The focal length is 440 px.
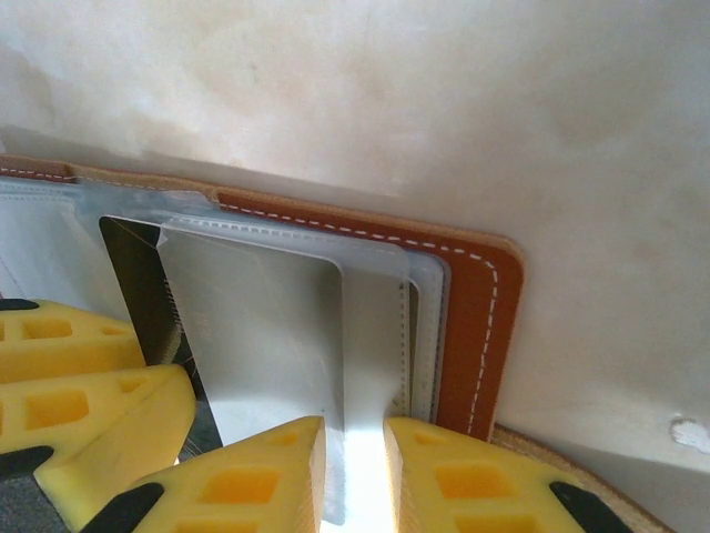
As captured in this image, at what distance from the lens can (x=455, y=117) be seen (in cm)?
6.1

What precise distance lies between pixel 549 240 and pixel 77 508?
0.294 ft

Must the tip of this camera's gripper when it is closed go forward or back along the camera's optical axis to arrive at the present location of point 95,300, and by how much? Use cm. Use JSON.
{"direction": "forward", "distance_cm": 2.3}

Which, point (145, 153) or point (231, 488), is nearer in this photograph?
point (231, 488)

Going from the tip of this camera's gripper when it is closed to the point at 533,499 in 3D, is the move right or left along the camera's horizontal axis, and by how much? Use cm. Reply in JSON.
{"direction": "right", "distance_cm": 2.4}

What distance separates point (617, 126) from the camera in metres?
0.053

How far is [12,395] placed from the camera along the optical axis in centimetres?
8.3

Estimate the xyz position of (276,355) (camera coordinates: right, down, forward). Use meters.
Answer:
(-0.017, 0.018, 0.092)

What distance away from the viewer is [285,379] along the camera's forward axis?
0.312ft

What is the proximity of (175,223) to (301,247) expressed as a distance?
27 mm

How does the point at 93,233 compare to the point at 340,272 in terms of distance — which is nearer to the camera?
the point at 340,272

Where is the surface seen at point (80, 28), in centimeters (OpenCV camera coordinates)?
(-5.3, -4.7, 8.4)

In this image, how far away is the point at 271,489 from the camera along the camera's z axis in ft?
0.221

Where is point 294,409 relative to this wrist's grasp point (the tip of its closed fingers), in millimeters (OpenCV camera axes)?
(-14, -4, 6)

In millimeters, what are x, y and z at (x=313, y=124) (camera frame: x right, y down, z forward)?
(-7, -24, 72)

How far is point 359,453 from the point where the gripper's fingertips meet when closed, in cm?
0.9

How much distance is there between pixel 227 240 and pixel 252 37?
35mm

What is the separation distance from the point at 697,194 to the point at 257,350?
0.079m

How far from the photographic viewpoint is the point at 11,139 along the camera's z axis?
11.4 centimetres

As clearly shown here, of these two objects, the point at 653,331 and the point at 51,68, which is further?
the point at 51,68

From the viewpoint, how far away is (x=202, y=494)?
0.063 m

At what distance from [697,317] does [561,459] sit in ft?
0.125

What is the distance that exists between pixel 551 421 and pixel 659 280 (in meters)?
0.034

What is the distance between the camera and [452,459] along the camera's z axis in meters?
0.070

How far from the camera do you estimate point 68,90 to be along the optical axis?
0.095 metres
